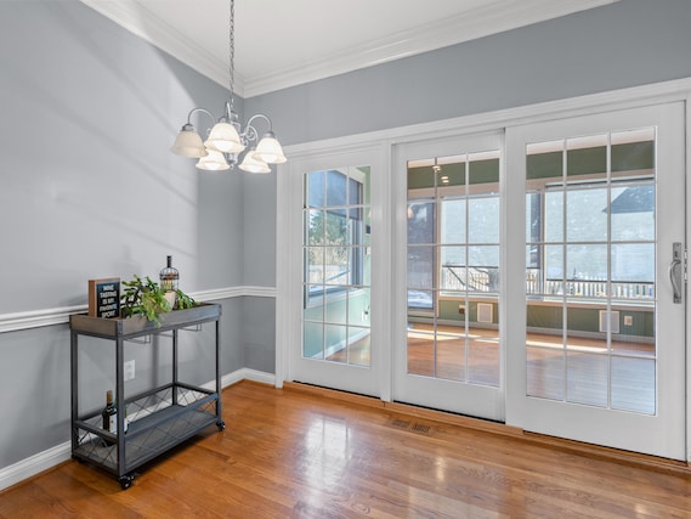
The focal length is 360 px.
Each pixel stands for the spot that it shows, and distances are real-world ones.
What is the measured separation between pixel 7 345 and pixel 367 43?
9.59ft

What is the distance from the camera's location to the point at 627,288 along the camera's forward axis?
2171 mm

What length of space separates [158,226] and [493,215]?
2.35 m

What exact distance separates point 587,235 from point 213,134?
7.24 ft

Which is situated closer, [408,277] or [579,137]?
[579,137]

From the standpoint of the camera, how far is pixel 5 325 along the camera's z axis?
1693 mm

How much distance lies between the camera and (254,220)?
3245 mm

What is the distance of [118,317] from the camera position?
1968 millimetres

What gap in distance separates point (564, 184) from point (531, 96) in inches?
23.3

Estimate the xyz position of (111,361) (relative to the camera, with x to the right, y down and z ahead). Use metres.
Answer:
(-1.47, 0.64, 2.18)

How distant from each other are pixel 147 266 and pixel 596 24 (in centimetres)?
319

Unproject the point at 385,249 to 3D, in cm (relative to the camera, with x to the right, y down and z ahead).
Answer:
(30, -7, 275)

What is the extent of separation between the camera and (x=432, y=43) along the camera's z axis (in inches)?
100

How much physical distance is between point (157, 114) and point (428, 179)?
1.99 m

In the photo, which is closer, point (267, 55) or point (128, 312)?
point (128, 312)

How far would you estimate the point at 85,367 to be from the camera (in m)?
2.04

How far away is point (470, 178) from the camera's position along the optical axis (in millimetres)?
2556

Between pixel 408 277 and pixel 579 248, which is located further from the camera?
pixel 408 277

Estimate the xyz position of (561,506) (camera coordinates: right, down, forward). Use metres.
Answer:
(1.00, 1.15, 1.71)

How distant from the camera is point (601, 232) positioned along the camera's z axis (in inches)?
87.0

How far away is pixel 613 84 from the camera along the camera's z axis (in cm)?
213
